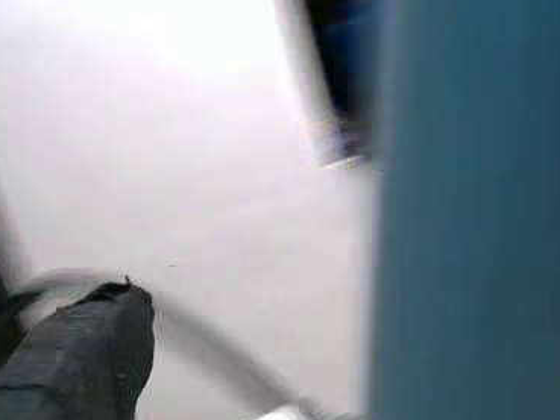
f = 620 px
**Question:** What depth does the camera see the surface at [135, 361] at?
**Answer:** 9.2 centimetres from the camera.

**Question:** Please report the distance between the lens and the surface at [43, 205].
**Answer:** Approximately 78.1 centimetres.

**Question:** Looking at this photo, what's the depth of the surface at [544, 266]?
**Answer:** 4.6 centimetres, roughly.

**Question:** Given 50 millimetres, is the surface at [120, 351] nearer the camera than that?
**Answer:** No.

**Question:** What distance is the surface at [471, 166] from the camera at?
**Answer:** Roughly 4.9 centimetres from the viewpoint.

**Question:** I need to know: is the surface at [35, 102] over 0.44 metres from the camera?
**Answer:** Yes.

